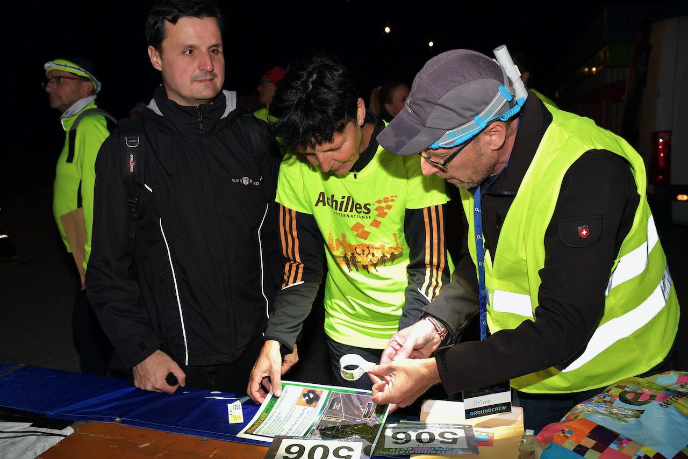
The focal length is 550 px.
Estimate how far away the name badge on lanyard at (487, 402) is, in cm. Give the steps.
Edge pixels: (463, 404), (511, 395)
Actual size ≈ 13.7 cm
Size in the image = sqrt((511 - 463)^2 + (404 - 395)^2) = 49 px
Distance = focal length * actual size / size in the image = 550 * 13.7 / 49 = 153.8 cm
